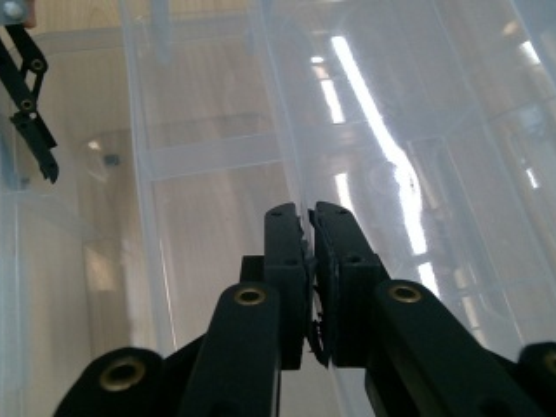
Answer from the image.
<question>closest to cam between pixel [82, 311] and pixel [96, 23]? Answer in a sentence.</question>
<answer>Of pixel [82, 311] and pixel [96, 23], nearest the camera position is pixel [82, 311].</answer>
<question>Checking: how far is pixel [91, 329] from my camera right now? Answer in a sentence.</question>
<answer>Measured from the camera, pixel [91, 329] is 26.7 centimetres away.</answer>
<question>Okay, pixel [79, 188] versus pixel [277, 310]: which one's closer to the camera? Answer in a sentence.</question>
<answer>Between pixel [79, 188] and pixel [277, 310], the one more in the foreground is pixel [277, 310].</answer>
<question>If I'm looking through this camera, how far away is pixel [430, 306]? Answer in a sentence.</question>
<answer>The photo places pixel [430, 306] at a depth of 6.7 centimetres.</answer>
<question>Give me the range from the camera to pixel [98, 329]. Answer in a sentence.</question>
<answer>From the look of it, pixel [98, 329] is 26.8 centimetres from the camera.</answer>
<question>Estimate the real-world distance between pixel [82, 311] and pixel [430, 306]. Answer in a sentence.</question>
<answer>The real-world distance between pixel [82, 311] and pixel [430, 306] is approximately 27.0 centimetres.</answer>
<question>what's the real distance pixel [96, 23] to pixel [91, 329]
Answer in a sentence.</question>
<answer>As the crow flies, pixel [96, 23] to pixel [91, 329] is 27.8 centimetres.</answer>
